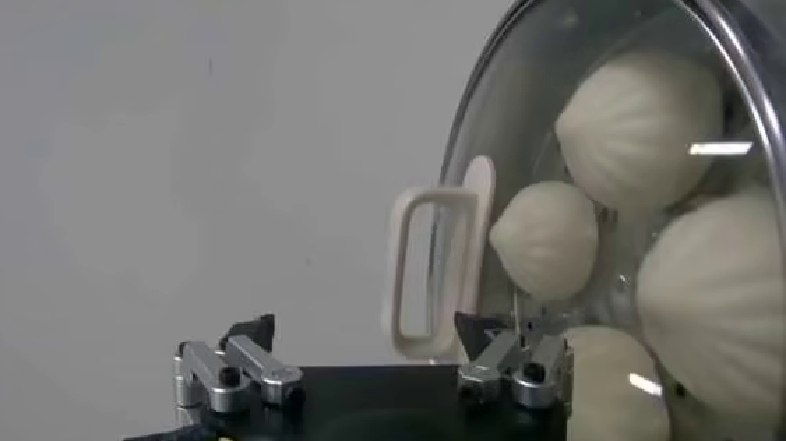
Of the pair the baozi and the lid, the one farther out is the lid.
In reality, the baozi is 6.7 centimeters wide.
